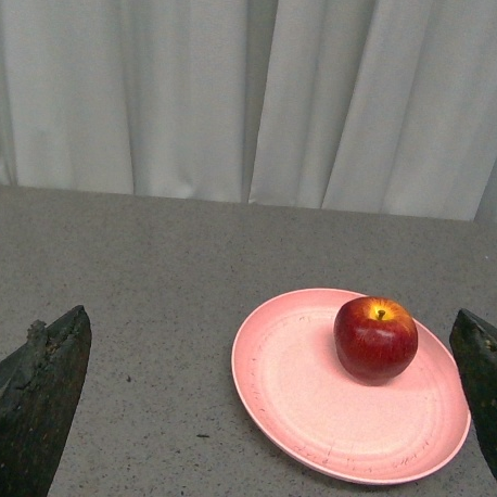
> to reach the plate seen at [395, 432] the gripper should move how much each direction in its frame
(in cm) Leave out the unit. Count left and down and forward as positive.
-14.2, +27.4, +17.1
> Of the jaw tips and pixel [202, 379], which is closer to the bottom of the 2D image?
pixel [202, 379]
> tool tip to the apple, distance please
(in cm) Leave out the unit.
32.8
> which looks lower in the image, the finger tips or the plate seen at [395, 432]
the plate seen at [395, 432]
